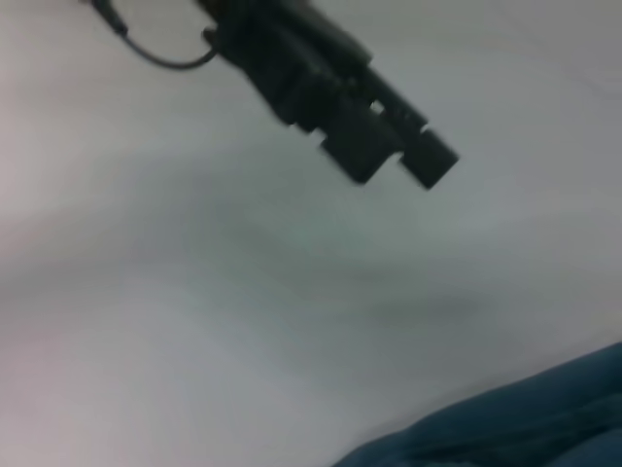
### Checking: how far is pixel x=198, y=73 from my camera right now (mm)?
About 503 mm.

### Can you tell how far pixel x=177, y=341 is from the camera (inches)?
Maybe 11.4 in.

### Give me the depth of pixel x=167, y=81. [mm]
Maybe 493 mm.

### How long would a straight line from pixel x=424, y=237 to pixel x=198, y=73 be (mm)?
Around 259 mm, point to point.

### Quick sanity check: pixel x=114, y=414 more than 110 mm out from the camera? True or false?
true

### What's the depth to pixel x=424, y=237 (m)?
Depth: 0.360 m.

